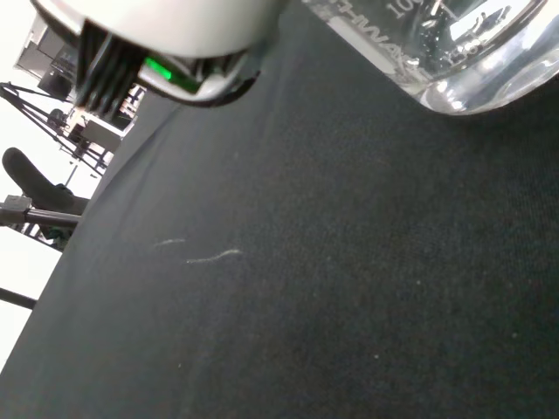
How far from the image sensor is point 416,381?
0.112 m

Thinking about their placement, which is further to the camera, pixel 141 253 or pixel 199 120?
pixel 199 120

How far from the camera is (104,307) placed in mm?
355

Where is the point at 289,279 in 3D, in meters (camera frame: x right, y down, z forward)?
(0.003, 0.023, 0.176)

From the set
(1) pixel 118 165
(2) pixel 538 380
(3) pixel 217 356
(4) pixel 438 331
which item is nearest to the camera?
(2) pixel 538 380

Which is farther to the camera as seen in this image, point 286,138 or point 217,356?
point 286,138

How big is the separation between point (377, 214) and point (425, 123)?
0.031 metres

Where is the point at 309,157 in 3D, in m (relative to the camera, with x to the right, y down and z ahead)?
(0.011, -0.021, 0.212)

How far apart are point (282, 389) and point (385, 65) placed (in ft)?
0.301

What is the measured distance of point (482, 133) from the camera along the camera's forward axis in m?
0.135

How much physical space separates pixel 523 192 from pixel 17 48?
493.0 cm

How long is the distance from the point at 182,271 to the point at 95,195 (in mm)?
463

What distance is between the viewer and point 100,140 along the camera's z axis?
4.219m

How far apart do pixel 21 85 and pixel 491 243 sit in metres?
5.079

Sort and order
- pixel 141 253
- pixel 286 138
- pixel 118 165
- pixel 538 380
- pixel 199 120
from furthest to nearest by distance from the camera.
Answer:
pixel 118 165
pixel 199 120
pixel 141 253
pixel 286 138
pixel 538 380

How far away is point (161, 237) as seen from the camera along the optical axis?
0.333 meters

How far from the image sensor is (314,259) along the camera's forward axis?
0.170 m

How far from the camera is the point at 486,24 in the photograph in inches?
4.70

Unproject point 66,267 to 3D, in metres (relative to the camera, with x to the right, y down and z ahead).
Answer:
(-0.229, 0.061, 0.574)

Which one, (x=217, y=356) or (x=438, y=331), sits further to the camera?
(x=217, y=356)

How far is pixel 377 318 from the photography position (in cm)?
13.1

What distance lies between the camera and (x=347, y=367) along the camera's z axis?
0.431 ft

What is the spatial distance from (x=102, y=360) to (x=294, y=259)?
0.566ft
